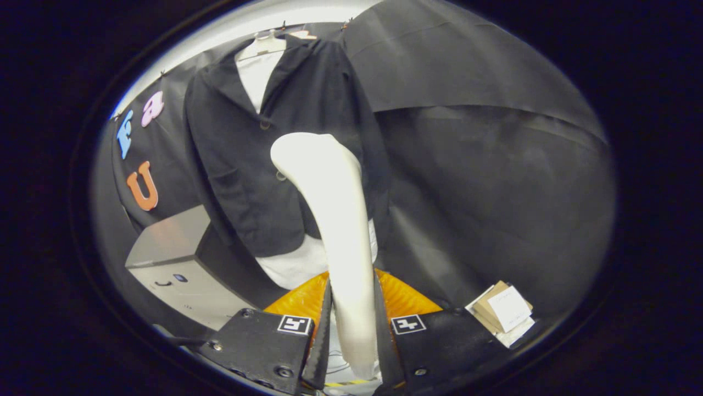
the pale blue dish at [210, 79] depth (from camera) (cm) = Not in view.
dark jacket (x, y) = [245, 147]
